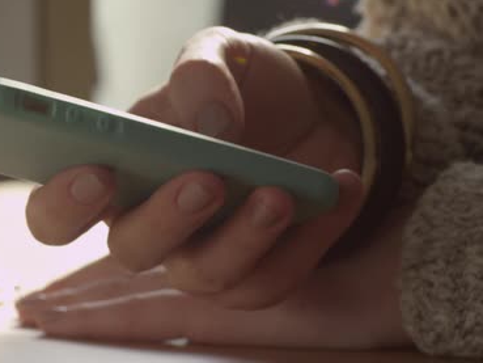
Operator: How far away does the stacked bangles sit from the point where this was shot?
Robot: Approx. 0.520 m.
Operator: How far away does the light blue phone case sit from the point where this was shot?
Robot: Approx. 0.409 m.
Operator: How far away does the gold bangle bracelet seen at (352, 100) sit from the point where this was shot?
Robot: Approx. 0.522 m.
